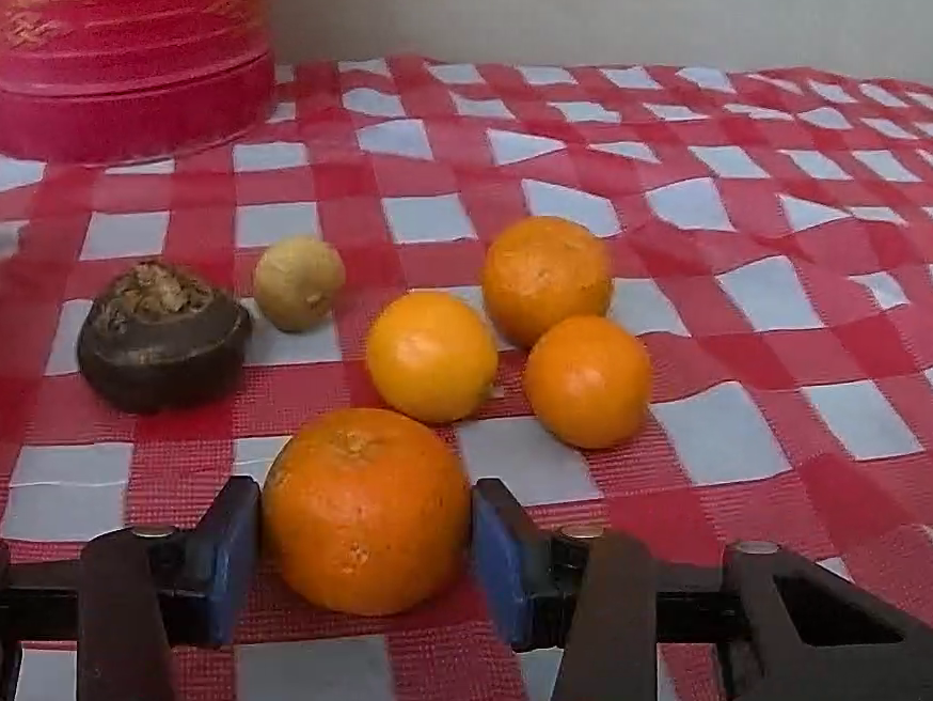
**How wide is the dark brown fruit at x=162, y=340, for grasping purposes? Use centimeters. A rough figure will do. Reply in plain English.**
My estimate is 4 cm.

